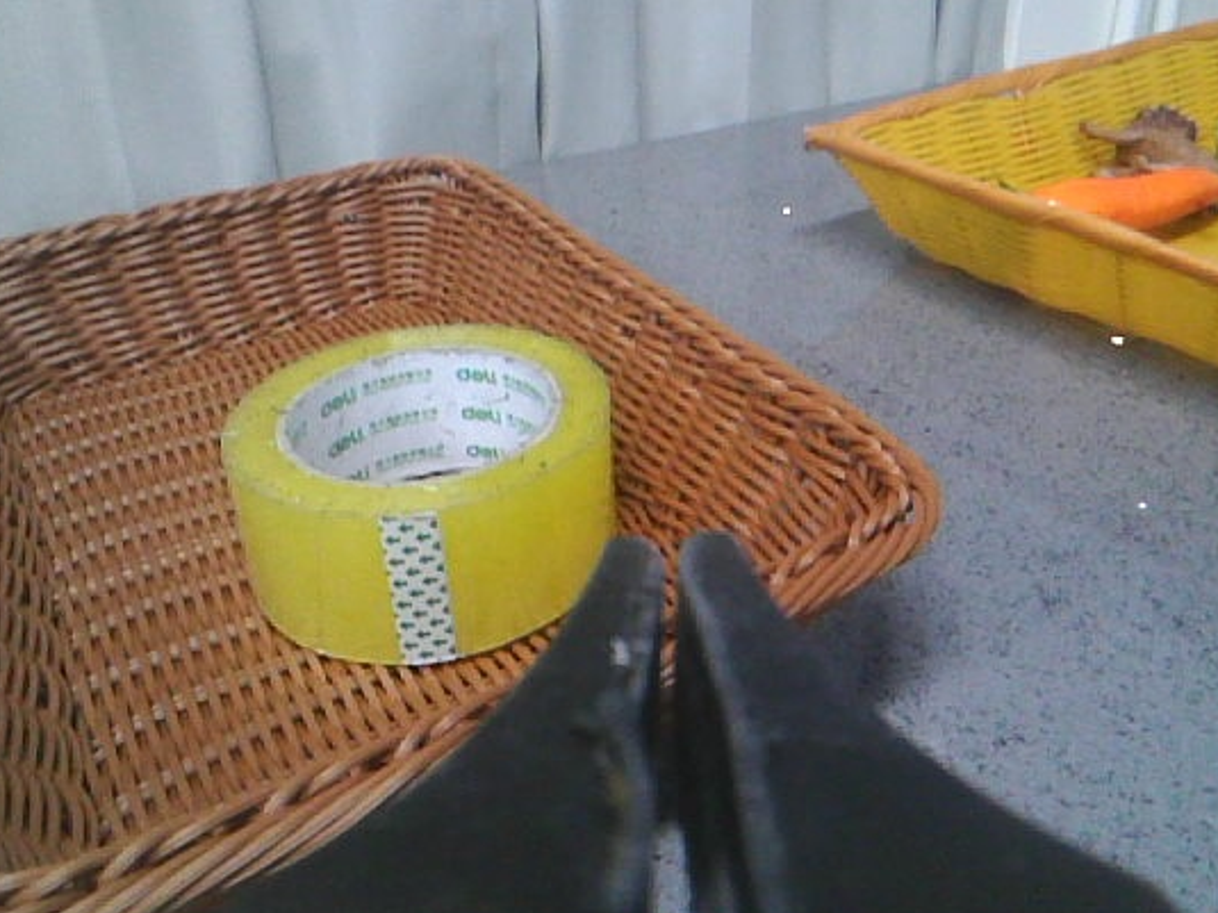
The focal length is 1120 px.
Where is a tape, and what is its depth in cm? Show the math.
Pixel: (410, 508)
Opposite edges: (241, 537), (609, 450)
Span in the image = sqrt((609 - 241)^2 + (537 - 450)^2) = 378 px
Actual span: about 10.2 cm
Distance from the camera = focal length * actual span / span in the image = 1120 * 10.2 / 378 = 30.2 cm
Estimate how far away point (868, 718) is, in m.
0.077
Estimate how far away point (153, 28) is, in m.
0.592
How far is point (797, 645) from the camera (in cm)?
8.7
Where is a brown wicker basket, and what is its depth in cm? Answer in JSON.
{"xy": [142, 750], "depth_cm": 28.4}
